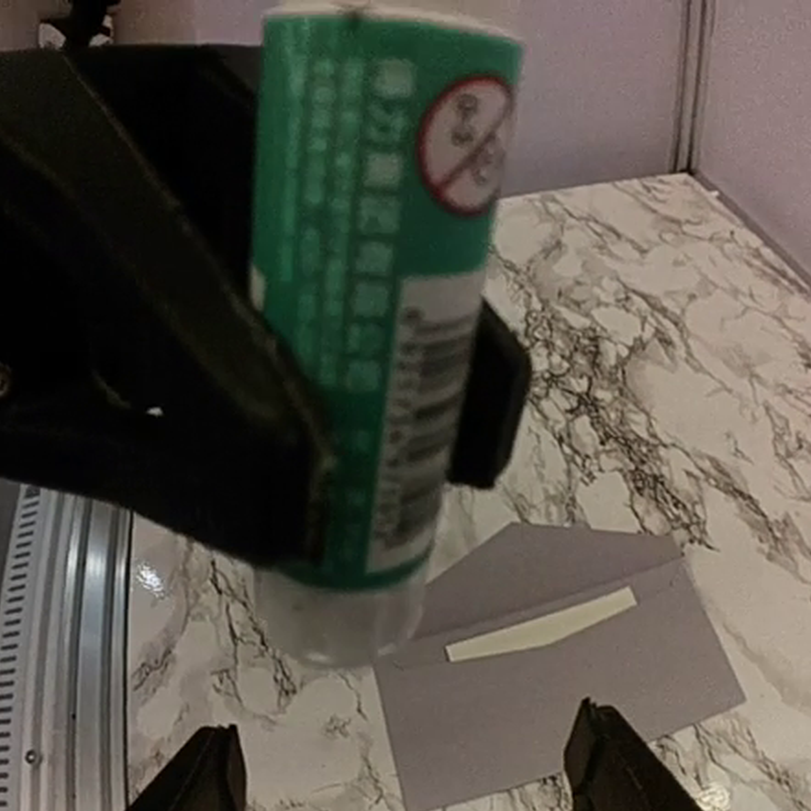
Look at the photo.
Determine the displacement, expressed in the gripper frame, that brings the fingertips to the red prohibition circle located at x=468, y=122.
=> 0.4 centimeters right / 9.0 centimeters up / 1.8 centimeters back.
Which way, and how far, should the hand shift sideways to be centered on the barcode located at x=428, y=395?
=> 0.2 centimeters right.
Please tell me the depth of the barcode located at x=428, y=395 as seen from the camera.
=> 4.9 centimeters.
